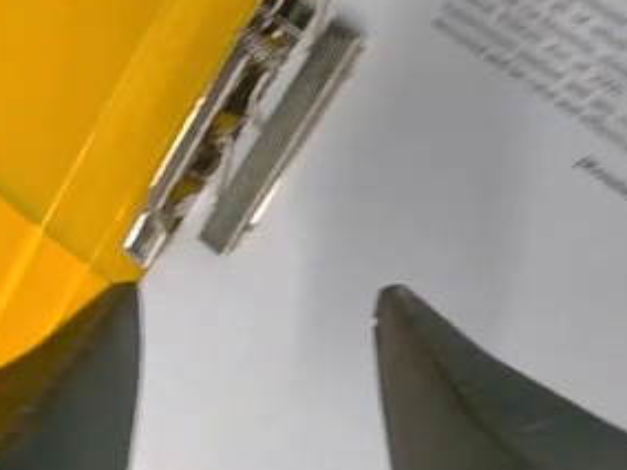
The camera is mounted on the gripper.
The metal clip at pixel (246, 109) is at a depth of 22.8cm.
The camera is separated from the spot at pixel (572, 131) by 20.5cm.
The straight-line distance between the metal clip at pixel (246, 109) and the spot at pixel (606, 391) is 11.4cm.
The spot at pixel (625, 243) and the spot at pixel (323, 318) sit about 7.8cm from each other.
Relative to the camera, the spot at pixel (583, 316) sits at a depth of 21.1cm.
